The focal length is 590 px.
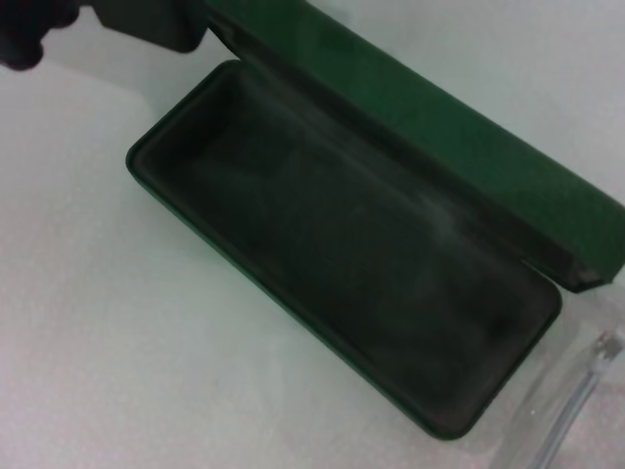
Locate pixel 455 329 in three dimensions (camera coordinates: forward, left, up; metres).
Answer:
(0.214, -0.049, -0.034)

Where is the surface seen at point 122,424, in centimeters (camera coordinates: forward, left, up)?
(21.0, 6.9, -6.7)

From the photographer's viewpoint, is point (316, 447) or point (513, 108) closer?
point (316, 447)

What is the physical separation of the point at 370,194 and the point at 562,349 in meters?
0.090

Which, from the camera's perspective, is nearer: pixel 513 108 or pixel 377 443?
pixel 377 443

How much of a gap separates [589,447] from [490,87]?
5.78 inches

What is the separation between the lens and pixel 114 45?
275mm

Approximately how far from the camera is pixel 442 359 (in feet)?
0.690

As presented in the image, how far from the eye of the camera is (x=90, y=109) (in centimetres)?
26.2

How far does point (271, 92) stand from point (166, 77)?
0.051m

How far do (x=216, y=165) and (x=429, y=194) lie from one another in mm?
88

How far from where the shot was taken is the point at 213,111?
0.255 meters

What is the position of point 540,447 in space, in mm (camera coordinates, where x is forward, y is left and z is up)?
(200, -74, -71)

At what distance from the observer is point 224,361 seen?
21.7cm

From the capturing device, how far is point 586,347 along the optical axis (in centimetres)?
21.2

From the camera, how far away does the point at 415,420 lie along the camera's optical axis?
0.671ft

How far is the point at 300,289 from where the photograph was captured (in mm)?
223

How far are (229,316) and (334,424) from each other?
0.055m

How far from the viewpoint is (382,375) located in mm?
209

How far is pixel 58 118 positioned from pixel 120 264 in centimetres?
7.7

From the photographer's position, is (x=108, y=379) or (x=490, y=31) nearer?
(x=108, y=379)
